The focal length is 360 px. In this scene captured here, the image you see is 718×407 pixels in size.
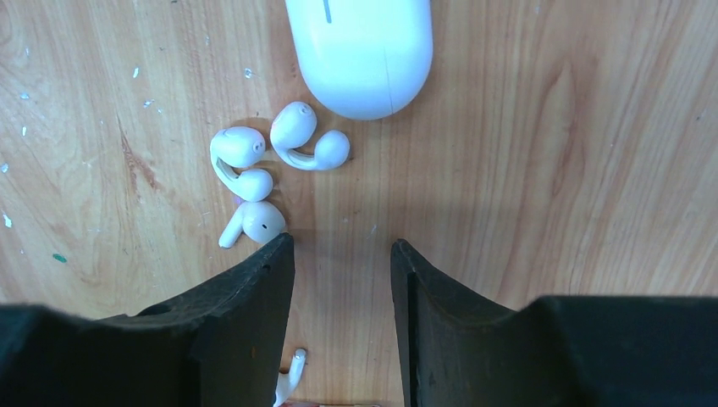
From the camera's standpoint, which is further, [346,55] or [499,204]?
[499,204]

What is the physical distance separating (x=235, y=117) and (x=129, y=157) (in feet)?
0.157

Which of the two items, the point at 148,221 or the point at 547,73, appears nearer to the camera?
the point at 547,73

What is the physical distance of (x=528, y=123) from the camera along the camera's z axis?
0.127m

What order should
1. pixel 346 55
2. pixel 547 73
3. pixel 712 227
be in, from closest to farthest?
pixel 346 55 < pixel 547 73 < pixel 712 227

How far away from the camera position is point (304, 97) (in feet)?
0.418

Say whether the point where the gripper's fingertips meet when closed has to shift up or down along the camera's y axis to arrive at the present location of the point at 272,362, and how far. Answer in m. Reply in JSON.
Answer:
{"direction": "down", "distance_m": 0.033}

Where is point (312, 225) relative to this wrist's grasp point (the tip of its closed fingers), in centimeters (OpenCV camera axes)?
(-1.2, -0.8, 0.0)

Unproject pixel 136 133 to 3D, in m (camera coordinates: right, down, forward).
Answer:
(-0.083, -0.026, 0.137)

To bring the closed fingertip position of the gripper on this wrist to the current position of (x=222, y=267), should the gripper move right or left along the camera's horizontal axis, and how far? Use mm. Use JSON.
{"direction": "left", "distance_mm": 53}

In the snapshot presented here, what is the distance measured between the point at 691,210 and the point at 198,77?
189 mm

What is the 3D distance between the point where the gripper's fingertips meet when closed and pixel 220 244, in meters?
0.051

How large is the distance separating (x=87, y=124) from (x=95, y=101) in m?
0.010

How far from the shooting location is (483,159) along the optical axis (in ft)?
0.438

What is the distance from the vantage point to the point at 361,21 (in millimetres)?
94

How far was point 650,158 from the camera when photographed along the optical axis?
0.424 ft

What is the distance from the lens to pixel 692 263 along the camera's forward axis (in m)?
0.147

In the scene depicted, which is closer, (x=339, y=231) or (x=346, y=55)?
(x=346, y=55)

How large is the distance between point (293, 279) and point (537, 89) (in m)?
0.117

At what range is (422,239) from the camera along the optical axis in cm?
14.9

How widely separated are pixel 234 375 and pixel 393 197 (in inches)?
3.34

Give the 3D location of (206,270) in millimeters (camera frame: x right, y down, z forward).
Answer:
(-67, 31, 163)

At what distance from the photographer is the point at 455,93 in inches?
4.88

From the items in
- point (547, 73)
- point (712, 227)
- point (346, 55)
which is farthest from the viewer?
point (712, 227)

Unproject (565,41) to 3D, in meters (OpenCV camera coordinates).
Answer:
(0.067, -0.051, 0.115)

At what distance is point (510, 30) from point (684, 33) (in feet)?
0.174

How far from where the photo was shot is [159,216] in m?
0.152
